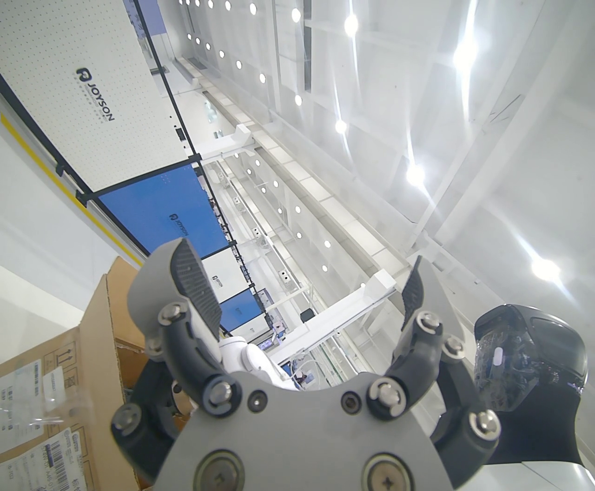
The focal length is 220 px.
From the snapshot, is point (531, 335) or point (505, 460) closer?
point (505, 460)

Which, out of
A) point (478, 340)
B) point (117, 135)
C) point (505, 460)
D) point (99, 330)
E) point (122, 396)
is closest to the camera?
point (122, 396)

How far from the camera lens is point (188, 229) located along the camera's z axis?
8.947 feet

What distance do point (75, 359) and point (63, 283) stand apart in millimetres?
1607

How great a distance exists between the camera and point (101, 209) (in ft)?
6.722

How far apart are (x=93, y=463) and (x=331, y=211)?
6369 mm

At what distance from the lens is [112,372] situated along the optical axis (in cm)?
21.0

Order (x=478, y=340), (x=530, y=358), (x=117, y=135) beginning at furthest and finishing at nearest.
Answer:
(x=117, y=135) → (x=478, y=340) → (x=530, y=358)

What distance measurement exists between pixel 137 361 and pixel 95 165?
2.192 meters

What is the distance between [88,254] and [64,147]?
862 millimetres

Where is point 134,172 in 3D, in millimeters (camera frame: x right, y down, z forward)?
(-1575, -680, 1994)

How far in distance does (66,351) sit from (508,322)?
0.729m

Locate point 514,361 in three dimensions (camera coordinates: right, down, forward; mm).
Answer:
(368, 202, 357)

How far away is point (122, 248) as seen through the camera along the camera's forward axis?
89.73 inches

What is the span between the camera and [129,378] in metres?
0.466

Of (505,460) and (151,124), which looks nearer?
(505,460)

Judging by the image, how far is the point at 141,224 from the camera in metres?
2.370

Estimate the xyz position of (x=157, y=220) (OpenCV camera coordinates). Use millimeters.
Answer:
(-1636, -279, 2435)

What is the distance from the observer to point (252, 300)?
4560 millimetres

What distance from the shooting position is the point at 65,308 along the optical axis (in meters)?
0.479

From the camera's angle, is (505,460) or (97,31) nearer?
(505,460)

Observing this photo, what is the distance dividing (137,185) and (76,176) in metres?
0.455

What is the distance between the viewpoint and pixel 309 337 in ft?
18.946
